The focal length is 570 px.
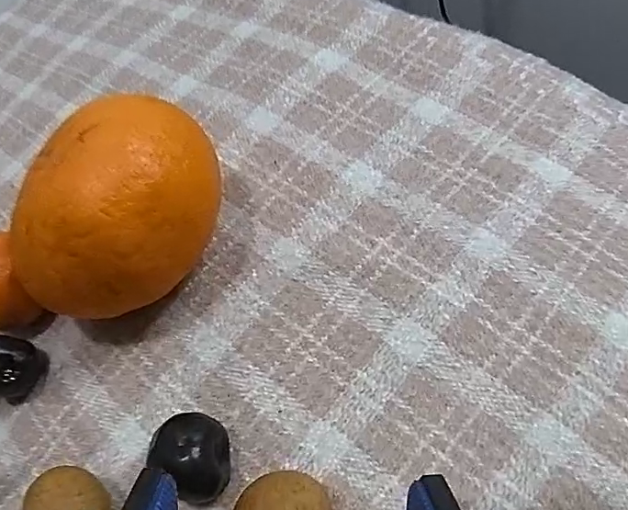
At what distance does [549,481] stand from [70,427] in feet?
0.496

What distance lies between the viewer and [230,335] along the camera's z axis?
174 millimetres

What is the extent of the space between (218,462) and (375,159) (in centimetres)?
11.4

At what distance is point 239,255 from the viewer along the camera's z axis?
18.8 cm

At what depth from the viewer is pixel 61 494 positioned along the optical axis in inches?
5.37

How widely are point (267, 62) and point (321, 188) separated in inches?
2.87

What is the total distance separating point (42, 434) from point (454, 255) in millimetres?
150

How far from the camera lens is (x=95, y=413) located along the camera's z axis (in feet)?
0.563

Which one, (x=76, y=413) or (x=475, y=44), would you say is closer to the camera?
(x=76, y=413)

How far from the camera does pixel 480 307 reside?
16.2 centimetres

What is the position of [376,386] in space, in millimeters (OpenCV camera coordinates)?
(18, 37, 157)

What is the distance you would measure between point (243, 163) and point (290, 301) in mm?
61

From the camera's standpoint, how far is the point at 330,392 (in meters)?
0.159

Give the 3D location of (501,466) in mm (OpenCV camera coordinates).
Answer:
(51, 55, 139)

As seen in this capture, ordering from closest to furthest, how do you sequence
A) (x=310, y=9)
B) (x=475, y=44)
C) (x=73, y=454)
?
1. (x=73, y=454)
2. (x=475, y=44)
3. (x=310, y=9)

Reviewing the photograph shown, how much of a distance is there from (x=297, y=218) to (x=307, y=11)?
4.36 inches

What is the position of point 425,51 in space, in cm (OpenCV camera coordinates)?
(4.5, -8.3, 21.6)

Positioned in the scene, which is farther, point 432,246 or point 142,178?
point 432,246

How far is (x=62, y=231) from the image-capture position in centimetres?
14.3

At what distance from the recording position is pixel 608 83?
343 millimetres

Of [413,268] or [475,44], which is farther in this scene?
[475,44]

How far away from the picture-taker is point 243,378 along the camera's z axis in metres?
0.167

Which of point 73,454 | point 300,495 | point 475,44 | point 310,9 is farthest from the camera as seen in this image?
point 310,9
